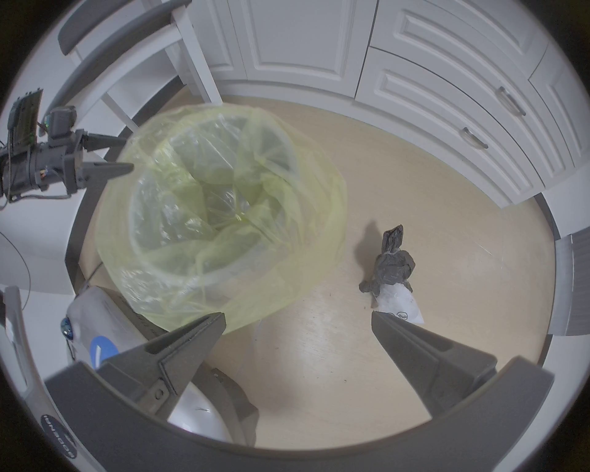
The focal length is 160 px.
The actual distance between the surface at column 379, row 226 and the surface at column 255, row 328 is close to 39.6 cm.
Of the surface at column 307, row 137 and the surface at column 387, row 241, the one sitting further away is the surface at column 307, row 137.
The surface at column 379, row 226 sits 38.4 cm from the camera.
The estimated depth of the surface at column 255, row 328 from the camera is 33.6 cm.
